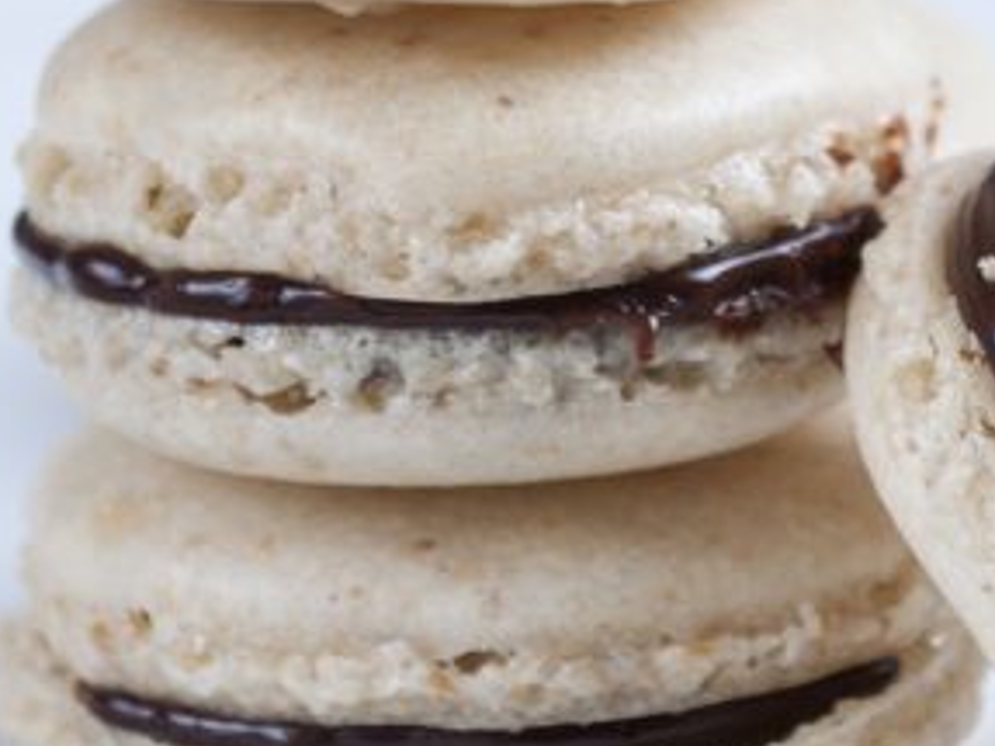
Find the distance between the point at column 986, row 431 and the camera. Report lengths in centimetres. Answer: Roughly 28.1 centimetres.
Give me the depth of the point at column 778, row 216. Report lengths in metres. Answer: Roughly 0.297 metres.
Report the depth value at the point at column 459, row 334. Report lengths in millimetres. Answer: Roughly 291 millimetres.
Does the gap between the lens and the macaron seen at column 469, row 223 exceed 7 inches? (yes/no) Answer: Yes.
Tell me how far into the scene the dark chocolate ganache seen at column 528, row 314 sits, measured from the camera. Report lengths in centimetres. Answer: Roughly 29.2 centimetres.
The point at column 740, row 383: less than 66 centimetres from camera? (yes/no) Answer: Yes.
